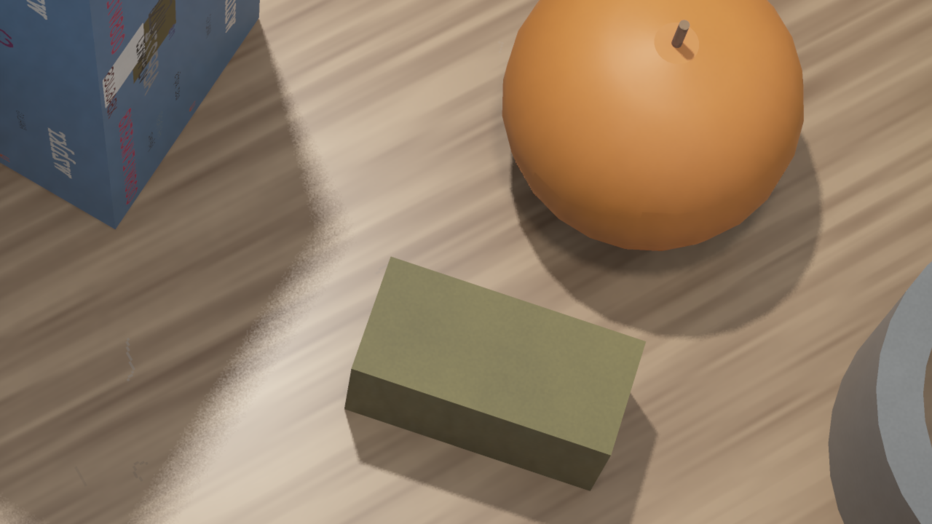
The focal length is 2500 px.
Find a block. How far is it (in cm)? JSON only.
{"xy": [493, 374], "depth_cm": 58.1}
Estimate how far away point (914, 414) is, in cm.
57.3
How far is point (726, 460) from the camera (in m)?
0.616
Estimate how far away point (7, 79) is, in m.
0.564
